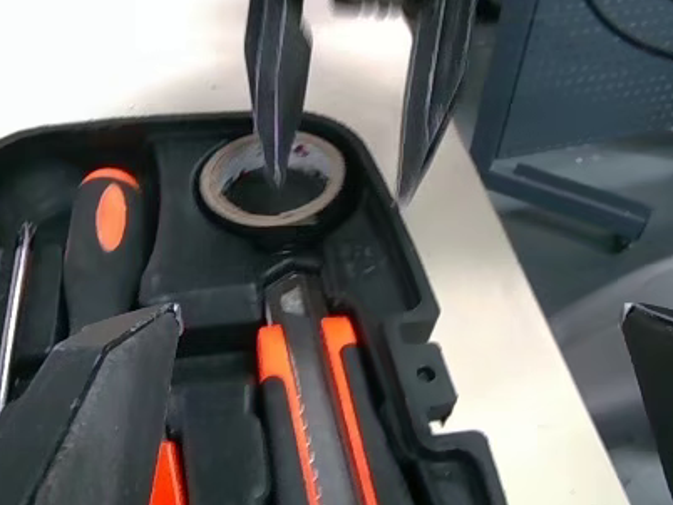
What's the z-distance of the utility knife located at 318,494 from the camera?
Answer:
~0.157 meters
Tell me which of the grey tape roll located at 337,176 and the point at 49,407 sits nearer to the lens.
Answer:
the point at 49,407
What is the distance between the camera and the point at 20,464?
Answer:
~0.061 meters
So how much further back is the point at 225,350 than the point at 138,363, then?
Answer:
~0.109 meters
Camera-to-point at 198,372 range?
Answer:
~0.182 meters
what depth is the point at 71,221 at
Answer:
~0.213 meters
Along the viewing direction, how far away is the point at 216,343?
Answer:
~0.194 meters
